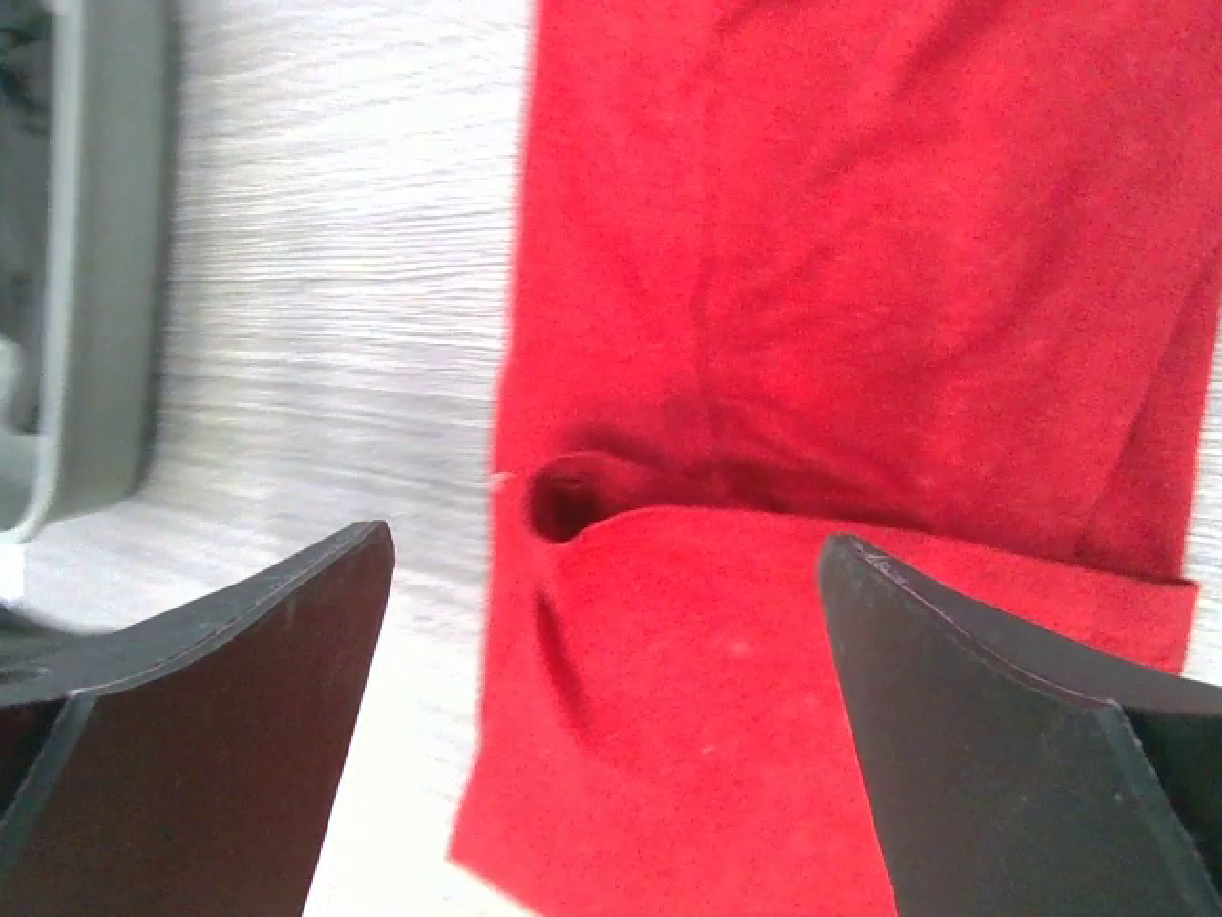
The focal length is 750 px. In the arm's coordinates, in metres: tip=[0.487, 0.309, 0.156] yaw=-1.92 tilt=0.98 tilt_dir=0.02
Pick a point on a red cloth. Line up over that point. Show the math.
Red cloth: at (867, 266)
Going straight down, the gripper lands at: (766, 517)
Error right in the picture: about 0.030 m
Error up in the picture: about 0.081 m
Picture right, in the arm's axes = (cos(yaw), sin(yaw)) = (cos(-1.92), sin(-1.92)) = (-0.342, -0.940)
Picture up, in the arm's axes = (-sin(yaw), cos(yaw)) = (0.940, -0.342)
Move = error right * picture right + error up * picture up = 0.030 * (-0.342, -0.940) + 0.081 * (0.940, -0.342) = (0.066, -0.056) m
Goal = tip + move = (0.487, 0.309) + (0.066, -0.056) = (0.553, 0.253) m
Distance to move = sqrt(0.066^2 + (-0.056)^2) = 0.087 m
Lined up to begin with (within 0.02 m)? 0.087 >= 0.02, so no
